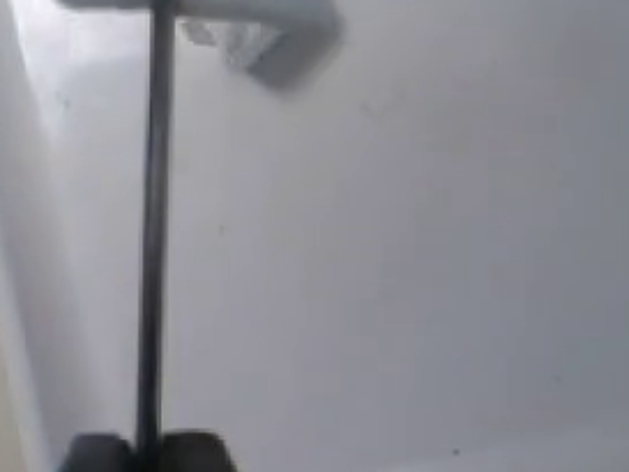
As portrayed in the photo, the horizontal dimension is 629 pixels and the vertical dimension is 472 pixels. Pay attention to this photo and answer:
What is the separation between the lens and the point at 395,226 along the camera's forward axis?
0.255 meters

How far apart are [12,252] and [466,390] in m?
0.111

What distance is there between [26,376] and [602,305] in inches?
5.10

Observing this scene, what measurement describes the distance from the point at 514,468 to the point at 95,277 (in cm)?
10.4

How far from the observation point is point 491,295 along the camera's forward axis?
0.249 m

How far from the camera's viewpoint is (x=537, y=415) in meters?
0.245

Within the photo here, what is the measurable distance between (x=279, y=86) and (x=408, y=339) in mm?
65

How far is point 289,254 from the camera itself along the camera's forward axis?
0.260 m

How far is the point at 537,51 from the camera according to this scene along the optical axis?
251 millimetres

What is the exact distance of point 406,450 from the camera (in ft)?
0.821

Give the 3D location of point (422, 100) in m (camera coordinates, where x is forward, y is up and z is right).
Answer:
(0.256, 0.030, 0.023)

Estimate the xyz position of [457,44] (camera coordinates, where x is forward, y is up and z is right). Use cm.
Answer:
(25.5, 4.2, 3.1)

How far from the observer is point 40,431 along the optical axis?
0.263m

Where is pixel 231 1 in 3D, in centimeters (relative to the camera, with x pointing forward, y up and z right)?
(10.2, 2.1, -0.7)

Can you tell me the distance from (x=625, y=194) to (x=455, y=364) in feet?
0.162

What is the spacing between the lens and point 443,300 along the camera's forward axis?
0.824 feet

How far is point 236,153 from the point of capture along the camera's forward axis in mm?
265
